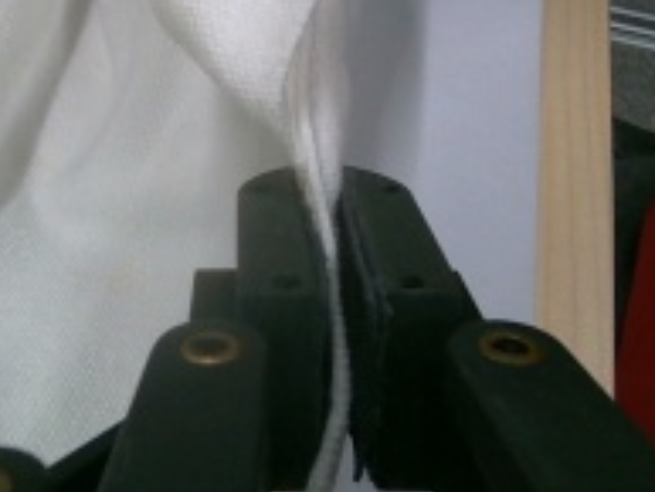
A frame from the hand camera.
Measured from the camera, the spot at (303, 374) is 8.0 centimeters away.
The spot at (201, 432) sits 6.3 centimeters from the camera.
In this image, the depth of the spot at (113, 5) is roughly 17.1 centimeters.
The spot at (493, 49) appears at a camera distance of 18.9 centimeters.
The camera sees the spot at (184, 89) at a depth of 16.1 centimeters.
